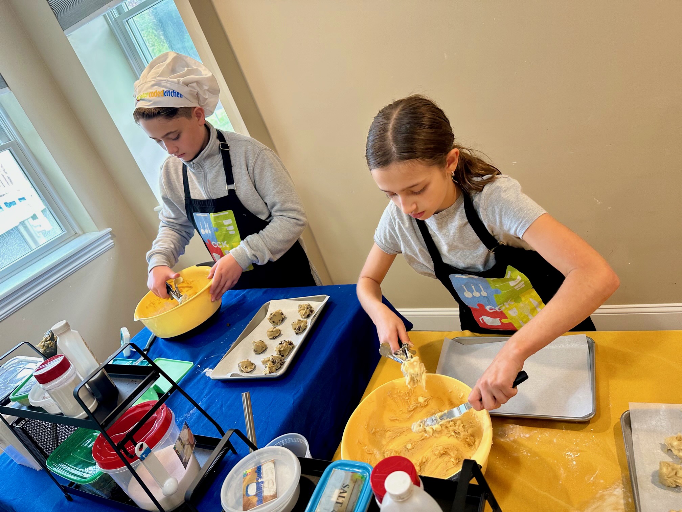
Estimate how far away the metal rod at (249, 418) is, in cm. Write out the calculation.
Edge pixels: (246, 391), (253, 443)
Actual size ≈ 11.5 cm
Size in pixels = √((253 - 246)² + (443 - 391)²) = 52 px
Focal length ≈ 430 px
Depth = focal length × actual size / size in pixels = 430 × 11.5 / 52 = 95.1 cm
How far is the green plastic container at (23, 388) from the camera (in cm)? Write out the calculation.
Edge pixels: (30, 374), (21, 404)
Actual size ≈ 7.6 cm
Size in pixels = √((30 - 21)² + (404 - 374)²) = 31 px
Depth = focal length × actual size / size in pixels = 430 × 7.6 / 31 = 105.4 cm
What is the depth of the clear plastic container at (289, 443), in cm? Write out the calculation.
Edge pixels: (268, 442), (311, 457)
Actual size ≈ 10.1 cm
Size in pixels = √((311 - 268)² + (457 - 442)²) = 46 px
Depth = focal length × actual size / size in pixels = 430 × 10.1 / 46 = 94.4 cm
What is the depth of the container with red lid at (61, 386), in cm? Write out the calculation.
Edge pixels: (45, 360), (86, 417)
Actual size ≈ 14.8 cm
Size in pixels = √((86 - 45)² + (417 - 360)²) = 70 px
Depth = focal length × actual size / size in pixels = 430 × 14.8 / 70 = 90.9 cm
